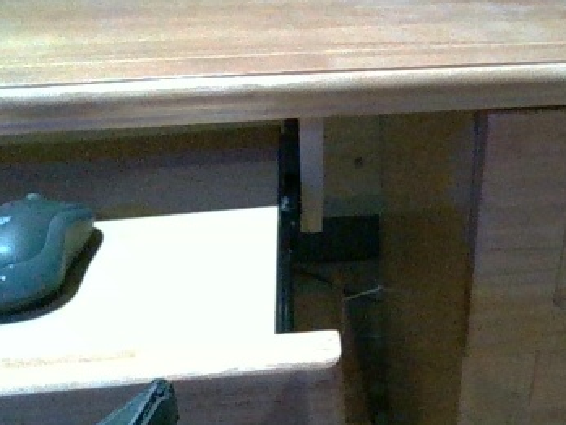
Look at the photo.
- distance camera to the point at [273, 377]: 9 inches
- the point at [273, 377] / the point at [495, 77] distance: 9 inches
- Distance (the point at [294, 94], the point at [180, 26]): 7 inches
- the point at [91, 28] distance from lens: 20 inches
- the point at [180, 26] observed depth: 20 inches
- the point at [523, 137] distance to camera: 15 inches
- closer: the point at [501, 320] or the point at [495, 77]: The point at [495, 77]
